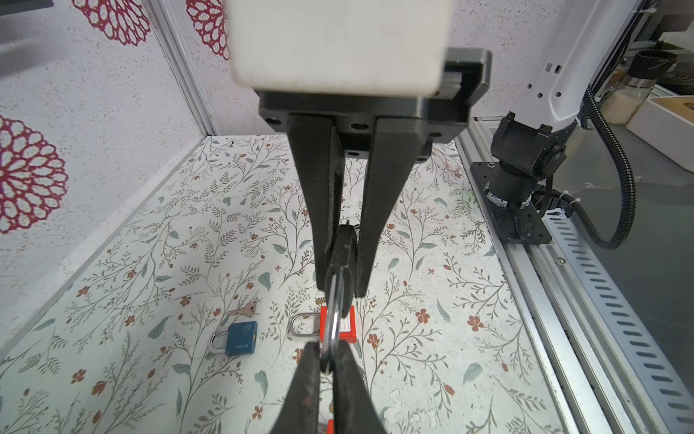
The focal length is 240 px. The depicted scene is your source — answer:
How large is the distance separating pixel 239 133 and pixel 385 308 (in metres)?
0.709

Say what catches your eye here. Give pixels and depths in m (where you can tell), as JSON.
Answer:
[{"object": "silver ring", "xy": [332, 323]}, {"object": "key", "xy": [346, 244], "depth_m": 0.113}]

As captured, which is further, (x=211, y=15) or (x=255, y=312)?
(x=211, y=15)

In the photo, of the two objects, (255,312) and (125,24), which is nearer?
(255,312)

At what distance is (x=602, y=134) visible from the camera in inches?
11.66

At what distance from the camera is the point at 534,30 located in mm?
533

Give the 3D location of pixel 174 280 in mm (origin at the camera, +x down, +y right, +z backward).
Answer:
(102, -252, -406)

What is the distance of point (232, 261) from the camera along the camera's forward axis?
1.377ft

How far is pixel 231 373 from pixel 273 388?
0.058 m

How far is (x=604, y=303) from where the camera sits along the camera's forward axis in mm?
310

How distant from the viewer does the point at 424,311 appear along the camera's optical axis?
1.071ft

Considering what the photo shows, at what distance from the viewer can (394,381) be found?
278 mm

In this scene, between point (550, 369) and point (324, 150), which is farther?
point (550, 369)

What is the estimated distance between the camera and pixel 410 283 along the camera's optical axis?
0.357m

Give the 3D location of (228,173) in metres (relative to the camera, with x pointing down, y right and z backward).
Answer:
(-0.097, -0.242, -0.607)

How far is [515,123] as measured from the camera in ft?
1.127

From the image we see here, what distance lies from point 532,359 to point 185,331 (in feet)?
1.443

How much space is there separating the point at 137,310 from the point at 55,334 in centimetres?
11.9
